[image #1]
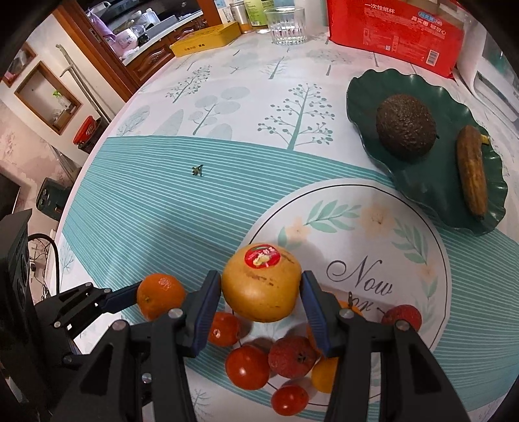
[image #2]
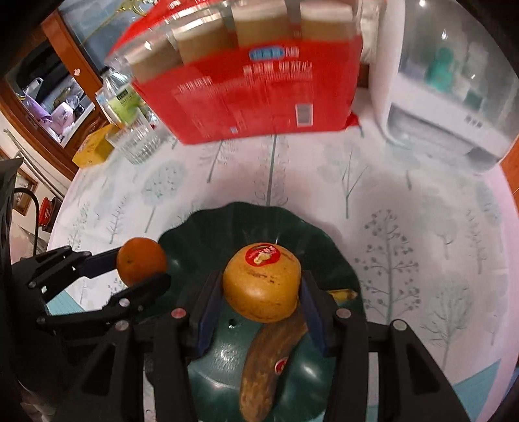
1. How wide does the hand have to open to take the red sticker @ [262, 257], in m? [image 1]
Around 0.020m across.
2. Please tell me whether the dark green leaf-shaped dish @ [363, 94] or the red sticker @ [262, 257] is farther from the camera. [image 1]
It would be the dark green leaf-shaped dish.
